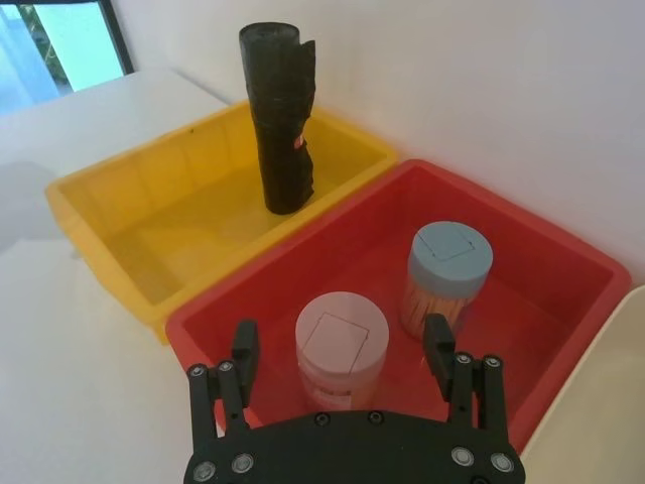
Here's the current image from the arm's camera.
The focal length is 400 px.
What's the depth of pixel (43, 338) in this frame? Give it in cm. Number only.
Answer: 31
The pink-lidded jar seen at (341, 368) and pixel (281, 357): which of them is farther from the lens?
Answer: pixel (281, 357)
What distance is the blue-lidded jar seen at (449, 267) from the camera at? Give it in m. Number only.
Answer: 0.24
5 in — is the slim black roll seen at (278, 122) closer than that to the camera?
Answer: no
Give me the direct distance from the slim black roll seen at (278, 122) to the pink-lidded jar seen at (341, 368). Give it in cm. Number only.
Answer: 20
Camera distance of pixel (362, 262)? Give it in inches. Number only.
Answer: 14
